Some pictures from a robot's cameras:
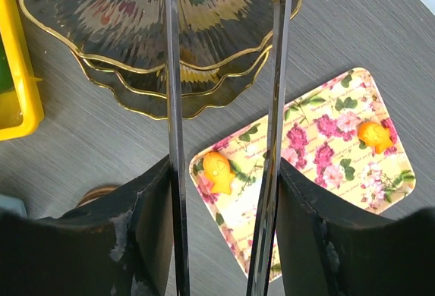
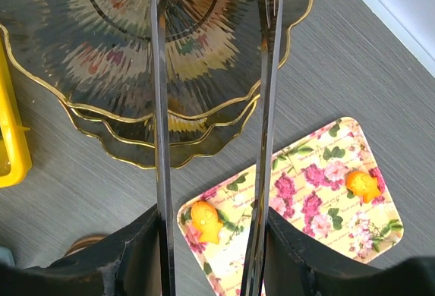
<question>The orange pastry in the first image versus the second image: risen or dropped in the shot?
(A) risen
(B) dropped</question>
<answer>(A) risen</answer>
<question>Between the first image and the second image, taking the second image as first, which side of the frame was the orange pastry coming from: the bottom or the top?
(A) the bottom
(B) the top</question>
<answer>(A) the bottom</answer>
